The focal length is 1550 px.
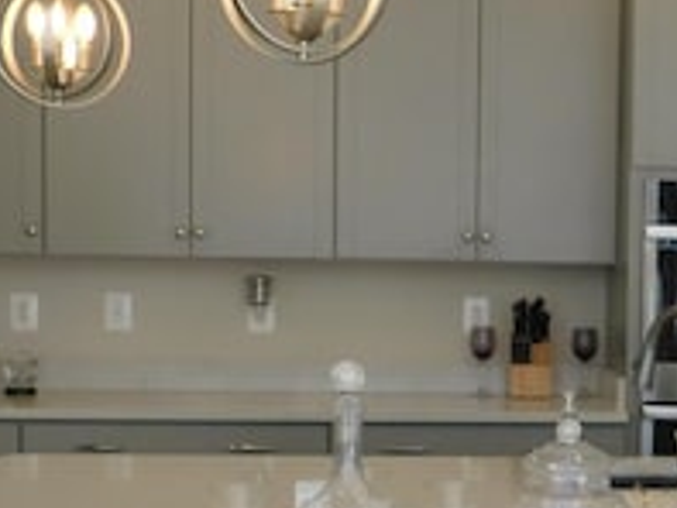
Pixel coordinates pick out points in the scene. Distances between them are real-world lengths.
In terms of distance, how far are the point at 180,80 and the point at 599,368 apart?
5.24 feet

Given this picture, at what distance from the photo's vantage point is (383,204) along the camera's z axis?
486 cm

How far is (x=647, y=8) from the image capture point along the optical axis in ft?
15.1

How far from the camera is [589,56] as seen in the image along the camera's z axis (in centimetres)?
479

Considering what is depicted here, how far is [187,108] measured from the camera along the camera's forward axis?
4908 mm

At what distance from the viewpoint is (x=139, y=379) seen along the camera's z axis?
5223mm

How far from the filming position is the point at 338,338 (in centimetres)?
522

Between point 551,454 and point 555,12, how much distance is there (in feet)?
9.28

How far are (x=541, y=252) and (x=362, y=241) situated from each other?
1.82ft

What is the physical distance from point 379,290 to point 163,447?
1.00 metres

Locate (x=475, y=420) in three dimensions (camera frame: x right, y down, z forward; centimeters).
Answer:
(40, 48, 450)

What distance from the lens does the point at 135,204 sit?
16.2 feet

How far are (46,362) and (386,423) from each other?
130 centimetres

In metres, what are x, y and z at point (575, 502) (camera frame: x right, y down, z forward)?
(0.33, 0.34, 2.11)

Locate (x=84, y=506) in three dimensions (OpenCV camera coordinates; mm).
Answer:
(-430, 436, 2741)

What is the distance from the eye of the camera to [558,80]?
480 cm

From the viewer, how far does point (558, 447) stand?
86.8 inches
